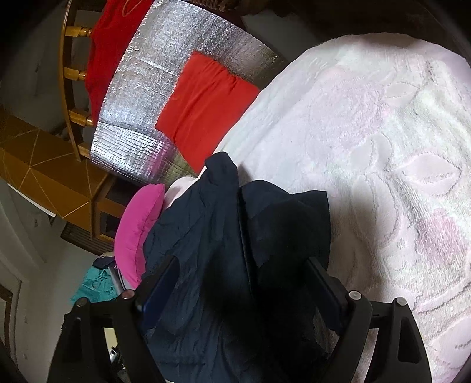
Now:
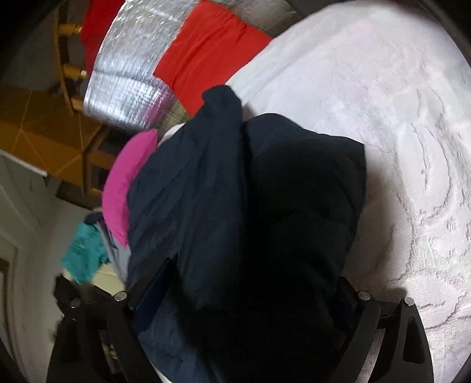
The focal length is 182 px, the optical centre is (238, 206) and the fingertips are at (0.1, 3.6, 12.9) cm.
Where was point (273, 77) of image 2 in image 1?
[261, 137]
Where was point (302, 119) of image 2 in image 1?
[283, 180]
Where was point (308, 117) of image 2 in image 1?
[287, 177]
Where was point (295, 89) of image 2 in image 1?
[278, 150]
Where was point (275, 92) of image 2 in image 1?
[263, 154]
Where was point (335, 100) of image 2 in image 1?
[308, 160]
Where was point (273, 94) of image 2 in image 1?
[262, 155]
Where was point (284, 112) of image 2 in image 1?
[270, 173]
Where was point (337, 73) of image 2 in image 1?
[310, 133]
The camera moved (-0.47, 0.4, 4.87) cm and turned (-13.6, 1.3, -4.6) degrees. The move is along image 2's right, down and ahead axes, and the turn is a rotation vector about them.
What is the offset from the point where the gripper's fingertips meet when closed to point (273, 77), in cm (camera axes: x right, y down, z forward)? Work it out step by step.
In image 1: (261, 137)
Lens distortion: too large to triangulate
Depth ≈ 19.8 cm
Right of the camera ≈ 4.8 cm
Down from the camera ≈ -17.6 cm
From the fingertips = (right, down, depth) - fingertips = (4.8, -17.6, 19.8) - (0.1, 3.6, 12.9) = (4.7, -21.2, 6.9) cm
If I closed now, would that point be between the fingertips? no
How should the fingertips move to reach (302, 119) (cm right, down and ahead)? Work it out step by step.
In image 1: (283, 180)
Lens distortion: too large to triangulate
Depth ≈ 13.7 cm
Right of the camera ≈ 5.5 cm
Down from the camera ≈ -7.5 cm
From the fingertips = (right, down, depth) - fingertips = (5.5, -7.5, 13.7) - (0.1, 3.6, 12.9) = (5.4, -11.1, 0.8) cm
If I closed now, would that point be between the fingertips? no
